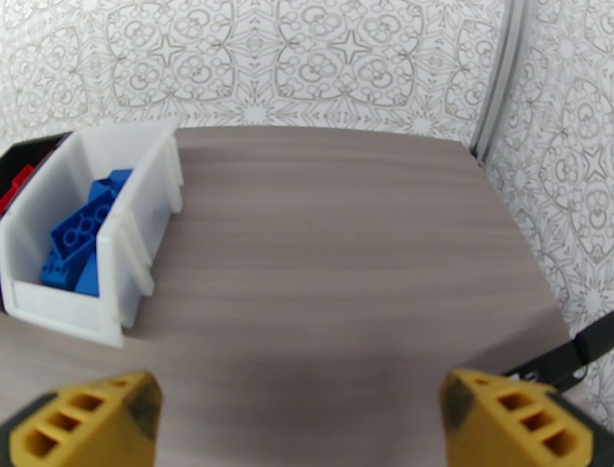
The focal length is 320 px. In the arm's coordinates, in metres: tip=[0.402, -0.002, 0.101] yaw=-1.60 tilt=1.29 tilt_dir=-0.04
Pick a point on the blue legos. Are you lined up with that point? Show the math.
Blue legos: at (77, 238)
Going straight down, the gripper lands at: (303, 442)
Error right in the image ≈ -0.179 m
Error up in the image ≈ 0.115 m
Image right, in the arm's axes = (cos(yaw), sin(yaw)) = (cos(-1.60), sin(-1.60)) = (-0.029, -1.000)
Image up, in the arm's axes = (-sin(yaw), cos(yaw)) = (1.000, -0.029)
Move = error right × image right + error up × image up = -0.179 × (-0.029, -1.000) + 0.115 × (1.000, -0.029) = (0.120, 0.176) m
New position = tip + move = (0.402, -0.002) + (0.120, 0.176) = (0.522, 0.174) m
Distance to move = √(0.120² + 0.176²) = 0.213 m
Lined up (within 0.02 m)? 0.213 ≥ 0.02, so no
